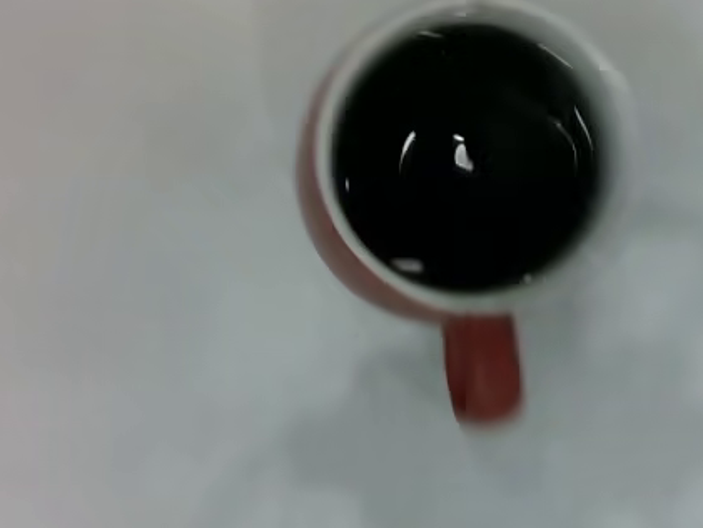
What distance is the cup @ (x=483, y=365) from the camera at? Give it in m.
Roughly 0.320 meters.
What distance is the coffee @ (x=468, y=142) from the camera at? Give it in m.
Roughly 0.318 meters.
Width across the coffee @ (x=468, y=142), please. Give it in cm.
Roughly 8.3 centimeters.
